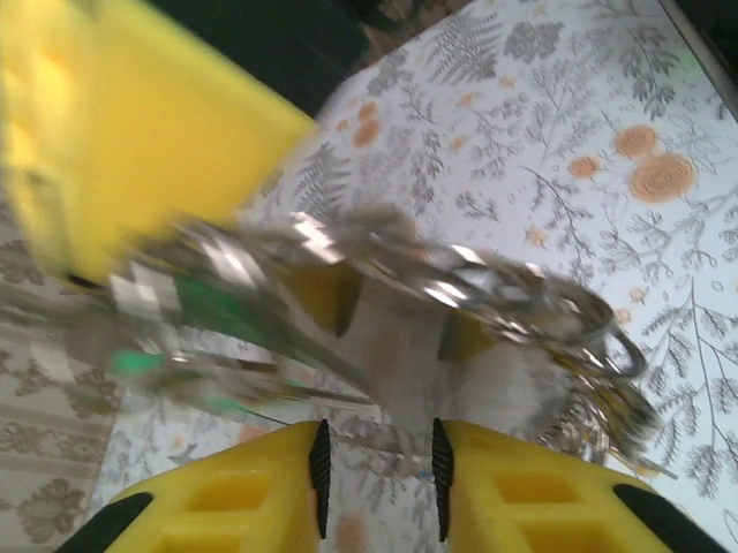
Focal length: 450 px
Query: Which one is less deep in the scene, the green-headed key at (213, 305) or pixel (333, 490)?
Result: green-headed key at (213, 305)
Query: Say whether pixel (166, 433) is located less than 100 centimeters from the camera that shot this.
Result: Yep
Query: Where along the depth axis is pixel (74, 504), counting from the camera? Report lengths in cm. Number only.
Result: 55.1
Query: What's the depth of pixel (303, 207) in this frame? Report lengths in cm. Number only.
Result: 55.0
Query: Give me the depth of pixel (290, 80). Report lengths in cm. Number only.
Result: 7.3
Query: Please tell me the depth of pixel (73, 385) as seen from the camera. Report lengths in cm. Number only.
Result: 59.1
